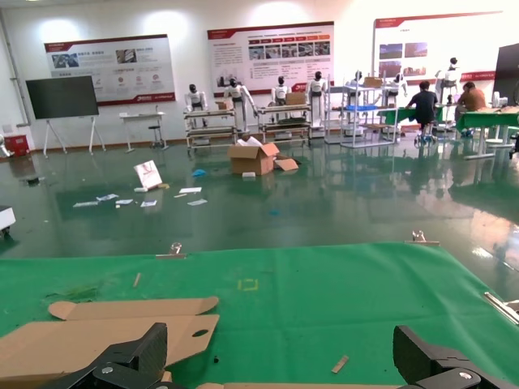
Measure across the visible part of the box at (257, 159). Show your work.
Real size ≈ 57.0 cm
Endpoints: (230, 160), (273, 159)
Size in pixels = √((273 − 230)² + (160 − 159)²) = 43 px
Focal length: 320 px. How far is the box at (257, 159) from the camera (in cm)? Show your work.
Depth = focal length × real size ÷ size in pixels = 320 × 57.0 ÷ 43 = 424.2 cm
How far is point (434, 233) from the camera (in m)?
2.75
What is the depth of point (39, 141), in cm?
668.3
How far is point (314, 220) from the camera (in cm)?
306.6
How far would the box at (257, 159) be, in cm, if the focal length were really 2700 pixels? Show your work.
Depth = focal length × real size ÷ size in pixels = 2700 × 57.0 ÷ 43 = 3579.1 cm
